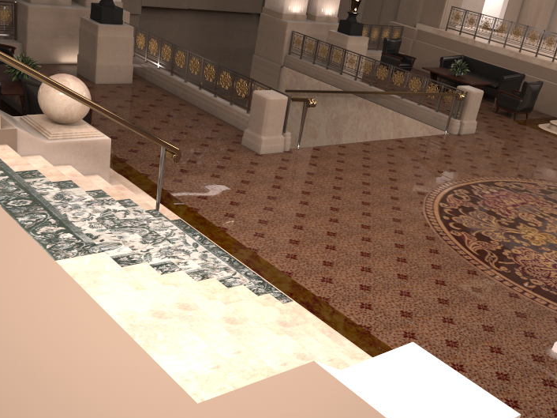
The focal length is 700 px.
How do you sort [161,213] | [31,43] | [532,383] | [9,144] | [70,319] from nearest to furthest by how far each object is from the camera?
[70,319], [532,383], [9,144], [161,213], [31,43]

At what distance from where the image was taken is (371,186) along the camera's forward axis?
958 centimetres

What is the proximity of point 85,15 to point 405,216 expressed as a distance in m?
7.54

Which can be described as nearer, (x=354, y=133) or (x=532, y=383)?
(x=532, y=383)

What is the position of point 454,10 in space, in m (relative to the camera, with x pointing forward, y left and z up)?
(18.99, -4.68, 5.24)

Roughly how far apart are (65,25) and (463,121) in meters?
7.44

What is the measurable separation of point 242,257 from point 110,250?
225cm

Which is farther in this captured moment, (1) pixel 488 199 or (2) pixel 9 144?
(1) pixel 488 199

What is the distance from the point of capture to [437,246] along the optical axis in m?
8.01

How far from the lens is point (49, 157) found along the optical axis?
265 inches

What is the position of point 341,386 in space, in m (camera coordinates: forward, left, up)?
(3.55, -0.33, -0.92)

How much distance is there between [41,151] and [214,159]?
3.21 metres

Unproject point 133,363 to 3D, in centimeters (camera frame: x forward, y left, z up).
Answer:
(346, 73, -77)

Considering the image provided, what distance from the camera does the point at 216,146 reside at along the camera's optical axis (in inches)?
397

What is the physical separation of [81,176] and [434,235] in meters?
4.12

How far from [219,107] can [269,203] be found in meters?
3.50

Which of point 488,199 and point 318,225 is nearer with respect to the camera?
point 318,225

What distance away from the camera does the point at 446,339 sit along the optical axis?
19.9ft

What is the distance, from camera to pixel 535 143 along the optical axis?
13544 mm

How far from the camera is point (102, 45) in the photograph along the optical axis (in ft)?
39.3

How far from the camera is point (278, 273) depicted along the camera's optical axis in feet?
22.1

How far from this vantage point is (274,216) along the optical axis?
8038 mm

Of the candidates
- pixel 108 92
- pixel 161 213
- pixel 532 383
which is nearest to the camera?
pixel 532 383
